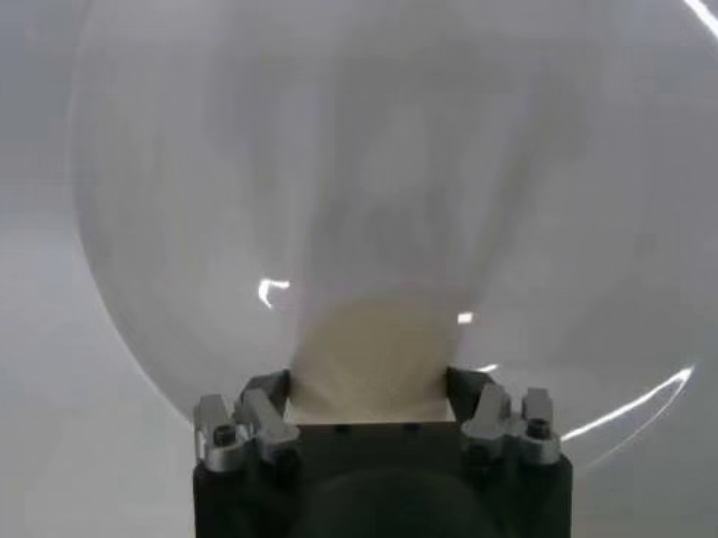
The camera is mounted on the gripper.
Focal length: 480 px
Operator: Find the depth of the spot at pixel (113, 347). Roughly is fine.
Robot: approx. 25 cm
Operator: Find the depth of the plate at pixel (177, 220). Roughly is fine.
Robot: approx. 23 cm
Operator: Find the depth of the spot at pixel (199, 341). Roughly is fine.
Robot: approx. 24 cm
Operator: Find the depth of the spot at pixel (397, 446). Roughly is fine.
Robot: approx. 15 cm
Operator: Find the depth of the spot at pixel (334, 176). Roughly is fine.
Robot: approx. 23 cm
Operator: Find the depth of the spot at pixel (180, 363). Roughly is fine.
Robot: approx. 24 cm
